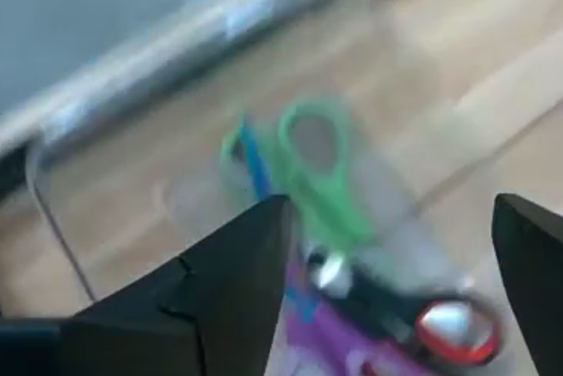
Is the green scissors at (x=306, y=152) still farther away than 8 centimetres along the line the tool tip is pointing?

Yes.

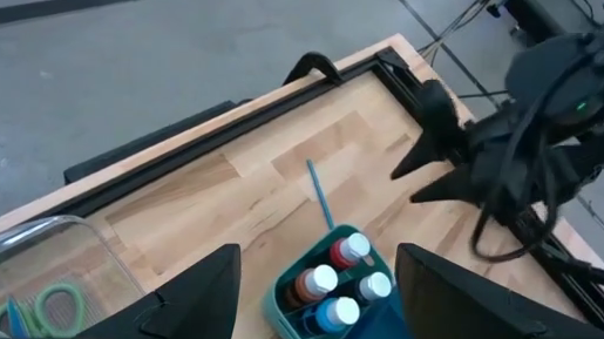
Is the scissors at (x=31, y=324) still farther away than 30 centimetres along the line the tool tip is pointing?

No.

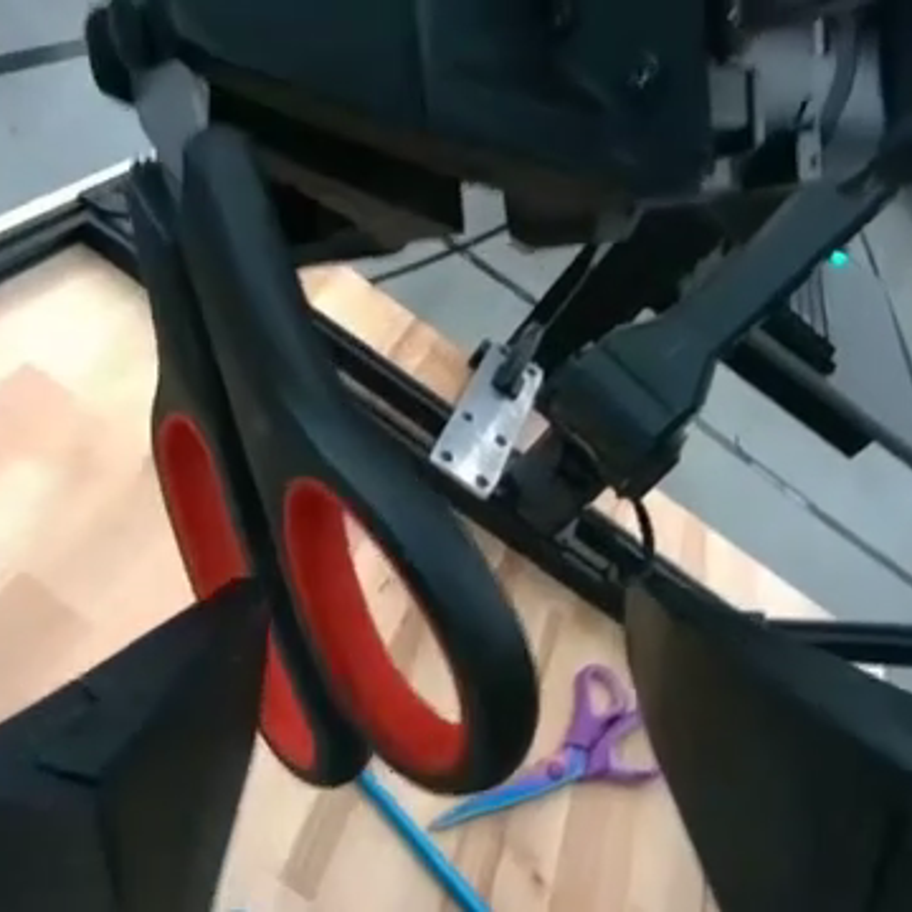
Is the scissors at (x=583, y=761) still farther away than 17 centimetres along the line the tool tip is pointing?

Yes.

